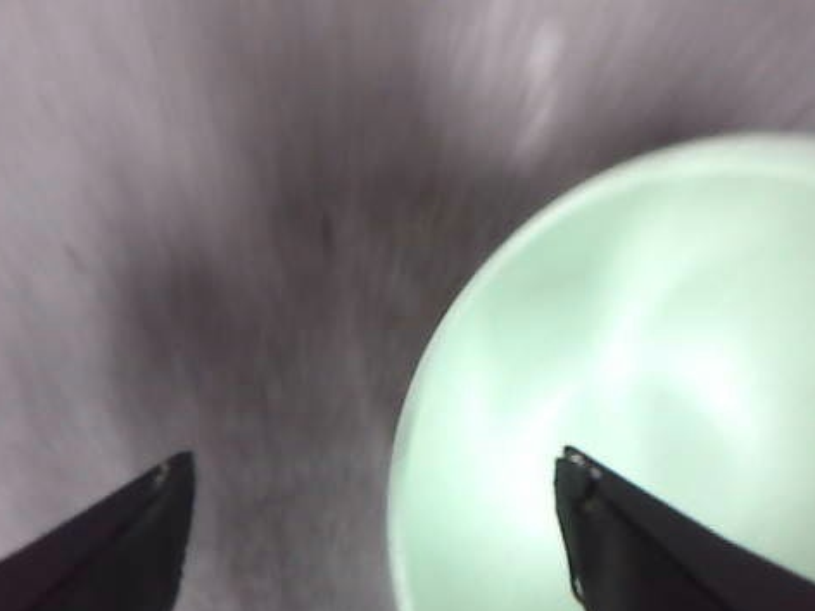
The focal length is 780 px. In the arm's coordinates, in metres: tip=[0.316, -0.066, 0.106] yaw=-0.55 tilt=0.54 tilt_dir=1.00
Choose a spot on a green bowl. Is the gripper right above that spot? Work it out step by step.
Green bowl: pixel (700, 323)
Where the gripper would land: (375, 470)
Offset right in the picture ≈ 0.089 m
Offset up in the picture ≈ 0.040 m
Picture right, in the arm's axes = (cos(yaw), sin(yaw)) = (cos(-0.55), sin(-0.55)) = (0.853, -0.523)
Picture up, in the arm's axes = (-sin(yaw), cos(yaw)) = (0.523, 0.853)
Move = offset right · picture right + offset up · picture up = 0.089 · (0.853, -0.523) + 0.040 · (0.523, 0.853) = (0.097, -0.012) m
New position = tip + move = (0.316, -0.066) + (0.097, -0.012) = (0.413, -0.078) m
Length of the move = √(0.097² + (-0.012)²) = 0.098 m
Lined up (within 0.02 m)? 0.098 ≥ 0.02, so no
